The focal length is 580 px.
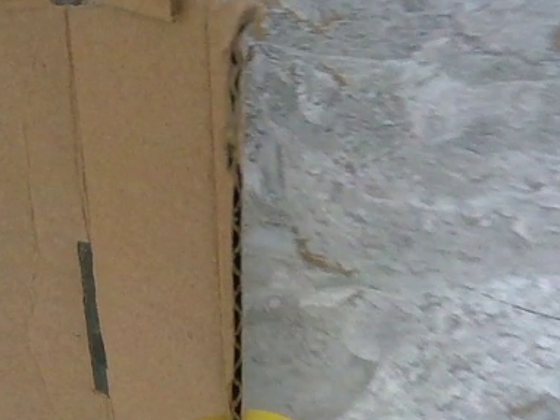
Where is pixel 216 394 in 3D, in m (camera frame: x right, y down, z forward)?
(-0.017, 0.050, 0.153)

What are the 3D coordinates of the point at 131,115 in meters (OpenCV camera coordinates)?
(-0.038, -0.024, 0.144)

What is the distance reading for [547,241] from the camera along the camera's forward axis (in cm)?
14.6

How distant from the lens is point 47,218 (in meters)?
0.151

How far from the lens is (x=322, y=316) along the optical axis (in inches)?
6.06

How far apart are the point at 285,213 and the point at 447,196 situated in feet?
0.133

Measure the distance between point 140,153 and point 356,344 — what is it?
0.076 m

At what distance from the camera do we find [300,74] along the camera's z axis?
0.479 feet

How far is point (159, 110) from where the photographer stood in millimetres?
143

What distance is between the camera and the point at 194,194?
14.5 cm

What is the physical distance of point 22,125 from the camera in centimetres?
14.8

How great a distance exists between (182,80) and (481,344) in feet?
0.332

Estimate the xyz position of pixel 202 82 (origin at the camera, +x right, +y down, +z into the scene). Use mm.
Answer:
(-19, -31, 141)

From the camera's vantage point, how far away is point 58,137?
0.147m

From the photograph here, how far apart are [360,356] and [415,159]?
0.054m

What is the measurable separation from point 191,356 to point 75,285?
0.038 meters

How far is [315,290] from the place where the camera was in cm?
15.3

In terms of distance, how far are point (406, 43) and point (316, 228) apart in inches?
1.98
